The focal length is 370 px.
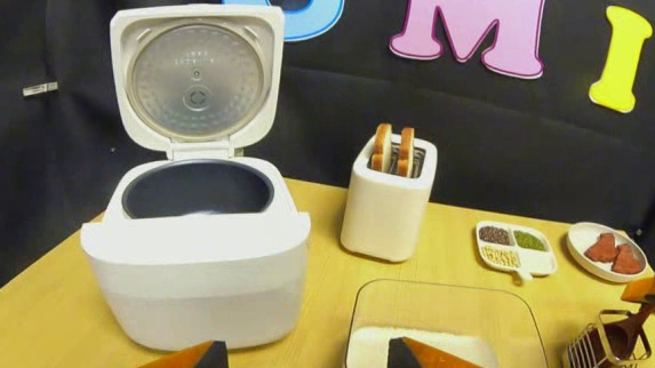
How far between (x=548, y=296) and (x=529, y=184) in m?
0.346

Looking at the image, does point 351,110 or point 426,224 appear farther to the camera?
point 351,110

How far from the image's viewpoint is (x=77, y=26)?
687 mm

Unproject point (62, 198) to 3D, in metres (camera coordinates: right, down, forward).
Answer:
(-0.760, 0.048, 0.852)

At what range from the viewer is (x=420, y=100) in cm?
73.4

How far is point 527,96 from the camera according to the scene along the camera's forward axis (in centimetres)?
67.8

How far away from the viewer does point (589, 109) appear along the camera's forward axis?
64.6cm

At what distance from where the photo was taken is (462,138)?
75.0 cm

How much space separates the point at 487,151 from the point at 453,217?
0.187 meters

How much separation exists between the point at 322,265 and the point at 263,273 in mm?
251

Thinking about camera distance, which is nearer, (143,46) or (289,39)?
(143,46)

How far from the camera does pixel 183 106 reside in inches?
18.94

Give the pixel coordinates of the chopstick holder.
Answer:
[605,351]

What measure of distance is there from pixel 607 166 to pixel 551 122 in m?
0.205

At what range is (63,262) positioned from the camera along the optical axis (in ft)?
1.513

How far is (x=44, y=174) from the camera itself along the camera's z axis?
783mm

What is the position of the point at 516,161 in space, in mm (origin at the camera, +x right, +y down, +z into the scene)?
(423, -56, 740)

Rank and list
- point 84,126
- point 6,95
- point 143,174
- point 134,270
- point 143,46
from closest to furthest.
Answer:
point 134,270 < point 143,46 < point 143,174 < point 6,95 < point 84,126

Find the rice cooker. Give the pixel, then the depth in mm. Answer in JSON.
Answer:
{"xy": [197, 254], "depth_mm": 284}
